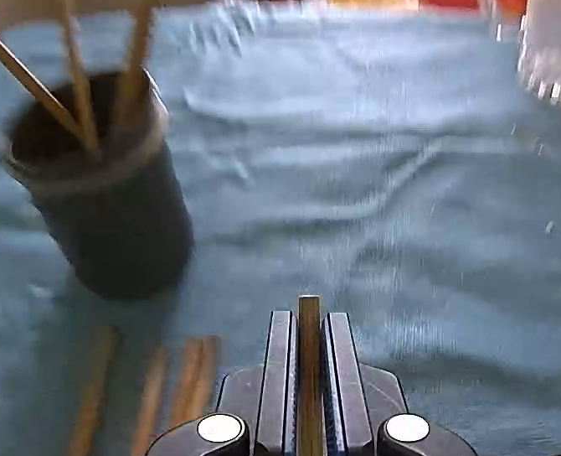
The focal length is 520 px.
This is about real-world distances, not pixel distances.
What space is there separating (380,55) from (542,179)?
0.613 feet

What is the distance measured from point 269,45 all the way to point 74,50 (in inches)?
9.40

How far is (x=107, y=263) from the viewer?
25.5 cm

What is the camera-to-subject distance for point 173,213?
263 mm

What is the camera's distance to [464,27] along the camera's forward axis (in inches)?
17.54

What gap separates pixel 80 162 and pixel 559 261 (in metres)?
0.252

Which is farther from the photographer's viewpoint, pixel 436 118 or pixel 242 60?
pixel 242 60

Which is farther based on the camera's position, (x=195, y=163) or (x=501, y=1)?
(x=501, y=1)

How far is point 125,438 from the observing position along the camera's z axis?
0.222 m

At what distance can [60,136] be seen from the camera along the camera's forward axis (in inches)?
9.87

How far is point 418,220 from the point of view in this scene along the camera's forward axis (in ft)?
0.956

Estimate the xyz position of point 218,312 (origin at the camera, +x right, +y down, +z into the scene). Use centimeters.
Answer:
(-3.3, 4.4, 26.7)

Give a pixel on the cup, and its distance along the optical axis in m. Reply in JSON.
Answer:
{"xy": [108, 202], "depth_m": 0.225}

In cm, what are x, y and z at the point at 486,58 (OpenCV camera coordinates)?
(17.8, -14.6, 40.4)

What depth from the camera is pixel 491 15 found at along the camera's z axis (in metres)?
0.374

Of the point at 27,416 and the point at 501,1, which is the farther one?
the point at 501,1

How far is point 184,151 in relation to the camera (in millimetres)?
359

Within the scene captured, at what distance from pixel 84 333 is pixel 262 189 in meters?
0.139
